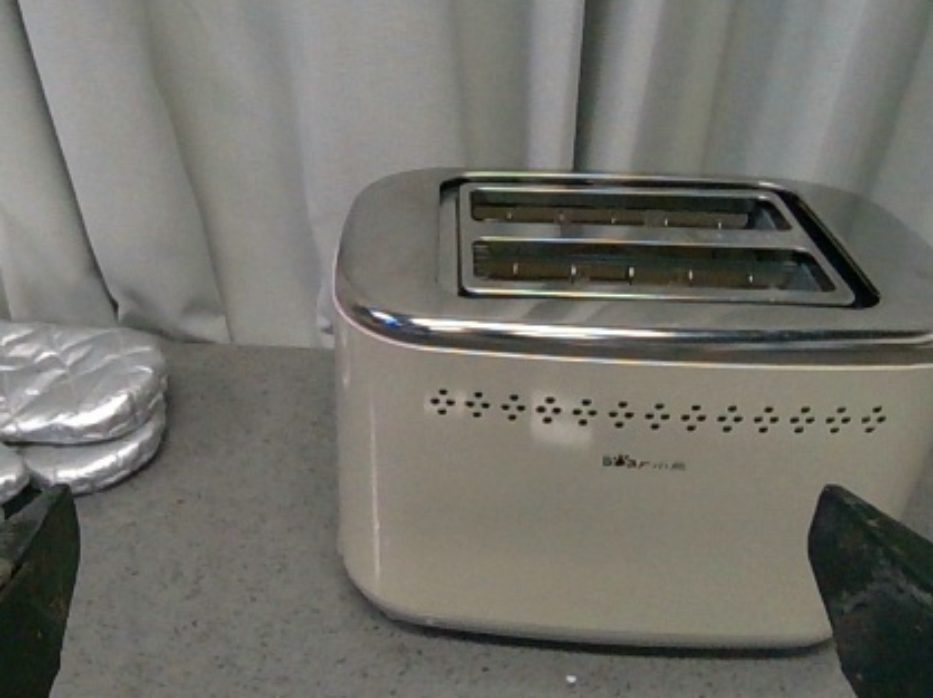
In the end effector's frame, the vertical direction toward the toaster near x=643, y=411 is down.
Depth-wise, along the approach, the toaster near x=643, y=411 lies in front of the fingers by 191 mm.
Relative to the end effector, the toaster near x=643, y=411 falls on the right.
